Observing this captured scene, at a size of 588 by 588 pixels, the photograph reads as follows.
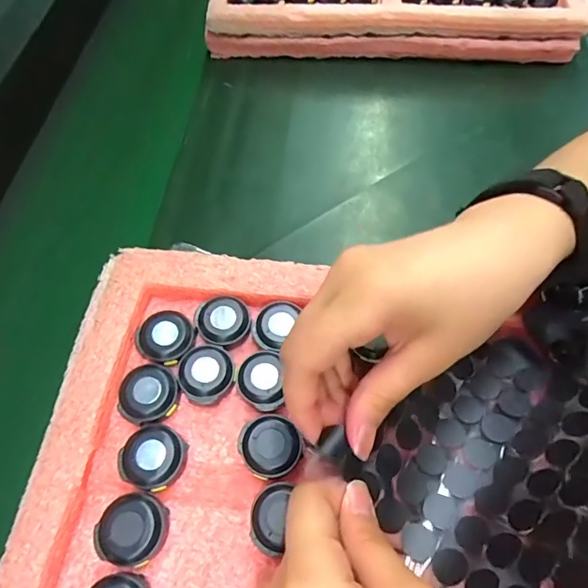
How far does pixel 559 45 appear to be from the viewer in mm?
450

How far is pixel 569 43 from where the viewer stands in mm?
448

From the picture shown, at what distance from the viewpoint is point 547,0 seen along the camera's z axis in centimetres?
45.5

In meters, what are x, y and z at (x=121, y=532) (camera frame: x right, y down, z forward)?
(-0.076, 0.105, 0.203)

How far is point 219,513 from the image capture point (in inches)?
8.58

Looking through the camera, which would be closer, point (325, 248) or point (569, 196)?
point (569, 196)

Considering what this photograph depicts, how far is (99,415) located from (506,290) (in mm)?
196

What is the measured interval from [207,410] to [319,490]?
8.8cm

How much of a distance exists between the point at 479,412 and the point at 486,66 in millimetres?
398

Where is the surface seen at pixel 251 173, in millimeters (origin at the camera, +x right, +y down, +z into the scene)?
(-39, -109, 417)

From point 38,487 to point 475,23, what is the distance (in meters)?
0.512

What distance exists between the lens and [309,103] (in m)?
0.471

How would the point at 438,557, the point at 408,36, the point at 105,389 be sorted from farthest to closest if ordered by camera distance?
the point at 408,36, the point at 105,389, the point at 438,557

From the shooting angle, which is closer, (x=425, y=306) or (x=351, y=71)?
(x=425, y=306)

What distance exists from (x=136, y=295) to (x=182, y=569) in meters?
0.139

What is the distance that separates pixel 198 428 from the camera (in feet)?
0.779

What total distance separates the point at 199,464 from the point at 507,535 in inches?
5.48

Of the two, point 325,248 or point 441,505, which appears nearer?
point 441,505

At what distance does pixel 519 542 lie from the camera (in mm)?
171

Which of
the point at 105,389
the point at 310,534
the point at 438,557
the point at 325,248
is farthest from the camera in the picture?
the point at 325,248

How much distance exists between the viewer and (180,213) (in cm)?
39.7

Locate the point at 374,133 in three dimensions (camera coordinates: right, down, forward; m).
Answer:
(0.078, -0.155, 0.443)

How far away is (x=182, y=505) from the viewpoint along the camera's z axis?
0.717ft
